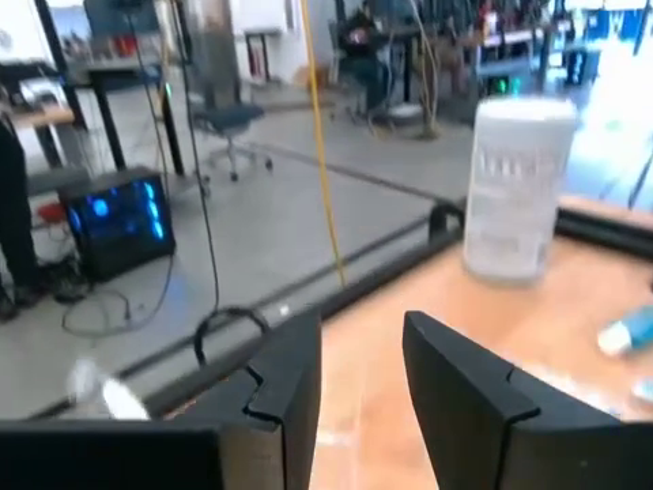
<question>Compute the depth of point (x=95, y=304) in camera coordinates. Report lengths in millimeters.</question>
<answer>about 2081 mm</answer>
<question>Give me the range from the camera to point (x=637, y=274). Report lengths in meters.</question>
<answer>about 0.565 m</answer>
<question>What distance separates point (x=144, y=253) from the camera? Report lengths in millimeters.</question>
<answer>about 2372 mm</answer>
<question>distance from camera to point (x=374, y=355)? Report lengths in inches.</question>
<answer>about 18.1 in</answer>
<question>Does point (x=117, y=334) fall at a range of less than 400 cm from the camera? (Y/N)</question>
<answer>Y</answer>
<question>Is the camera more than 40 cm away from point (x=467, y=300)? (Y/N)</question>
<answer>Y</answer>
